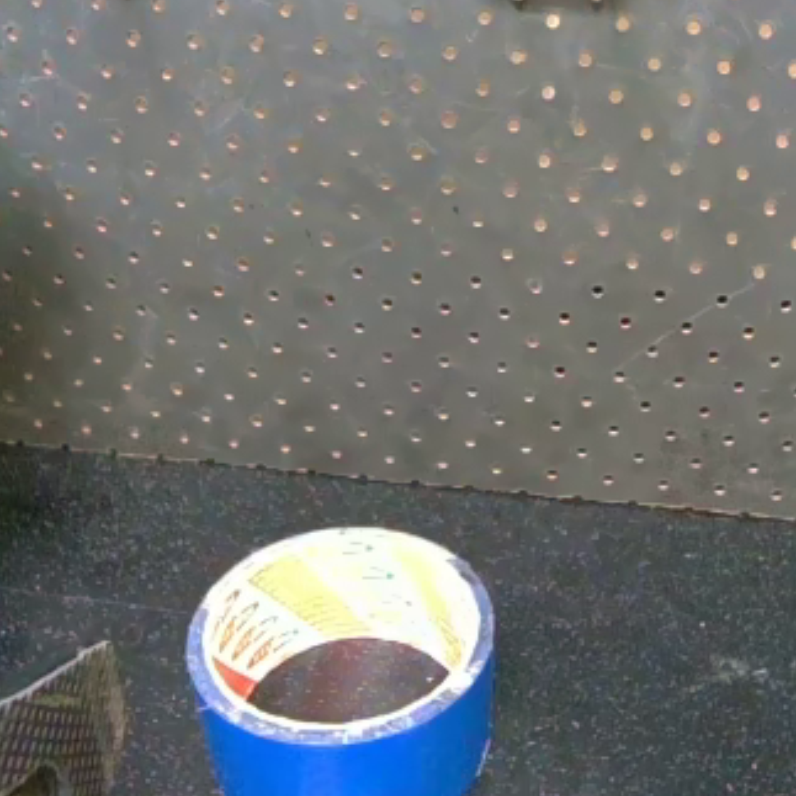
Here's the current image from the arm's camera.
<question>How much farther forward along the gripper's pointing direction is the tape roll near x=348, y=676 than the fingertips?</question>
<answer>~5.0 inches</answer>
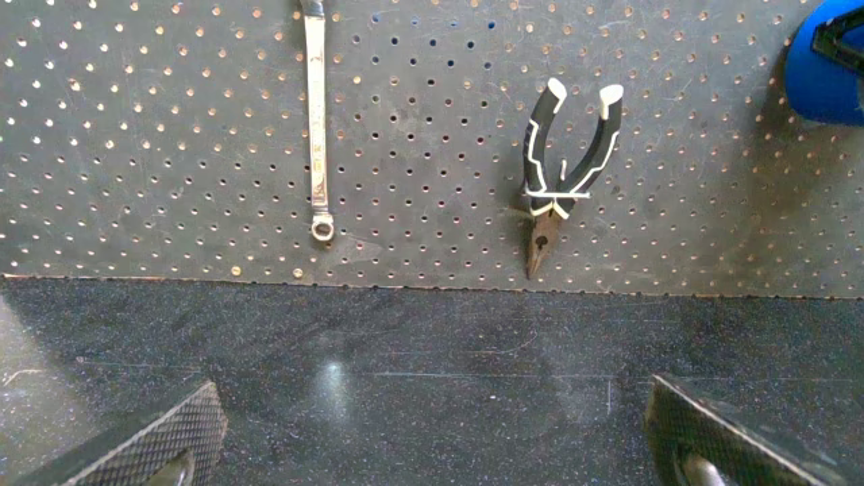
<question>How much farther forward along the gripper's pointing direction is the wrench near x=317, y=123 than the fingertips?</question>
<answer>~9.7 inches</answer>
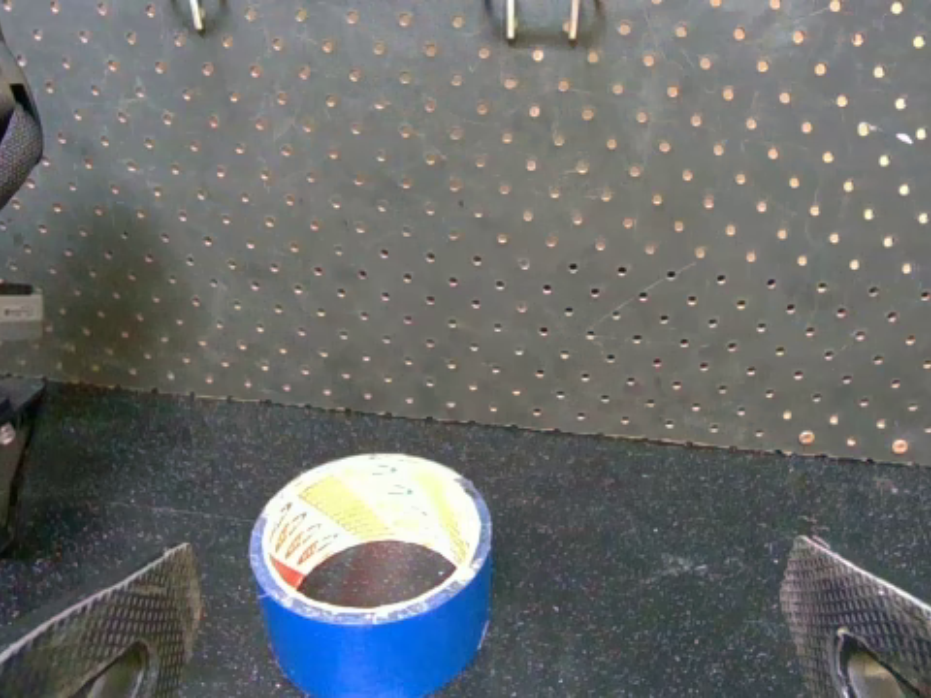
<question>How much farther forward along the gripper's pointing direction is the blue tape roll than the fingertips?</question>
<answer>~2.5 inches</answer>
